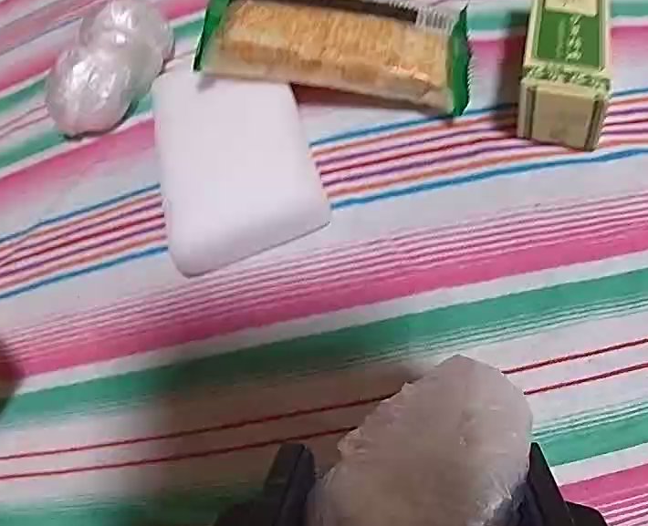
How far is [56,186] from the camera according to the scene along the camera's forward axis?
258mm

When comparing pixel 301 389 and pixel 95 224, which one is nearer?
pixel 301 389

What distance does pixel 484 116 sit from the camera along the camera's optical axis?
21.8 cm

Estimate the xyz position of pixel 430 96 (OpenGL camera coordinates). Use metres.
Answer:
(0.041, 0.067, -0.214)

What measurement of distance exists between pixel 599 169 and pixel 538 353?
0.079m

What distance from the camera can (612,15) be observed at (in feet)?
0.747

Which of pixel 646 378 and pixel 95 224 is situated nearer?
pixel 646 378

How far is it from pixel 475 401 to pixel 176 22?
268mm

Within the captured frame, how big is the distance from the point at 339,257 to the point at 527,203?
2.84 inches

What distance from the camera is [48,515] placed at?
19.1 centimetres

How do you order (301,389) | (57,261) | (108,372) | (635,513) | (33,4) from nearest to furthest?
(635,513), (301,389), (108,372), (57,261), (33,4)

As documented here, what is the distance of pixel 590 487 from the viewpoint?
0.503ft

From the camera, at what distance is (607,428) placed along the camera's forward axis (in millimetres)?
159

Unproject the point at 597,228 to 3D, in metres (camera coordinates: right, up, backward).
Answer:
(0.099, 0.014, -0.188)

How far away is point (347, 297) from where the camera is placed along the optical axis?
0.199 metres

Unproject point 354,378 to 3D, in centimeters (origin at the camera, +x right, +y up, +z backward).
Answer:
(1.0, -3.9, -18.6)

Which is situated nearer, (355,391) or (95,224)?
(355,391)

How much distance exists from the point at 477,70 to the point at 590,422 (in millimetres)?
153

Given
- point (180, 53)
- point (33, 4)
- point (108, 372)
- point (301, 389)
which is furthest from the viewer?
point (33, 4)

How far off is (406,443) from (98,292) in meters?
0.168

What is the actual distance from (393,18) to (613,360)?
0.163 meters

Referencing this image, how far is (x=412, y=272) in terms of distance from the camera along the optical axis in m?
0.197

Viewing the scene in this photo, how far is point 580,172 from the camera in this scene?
19.8cm
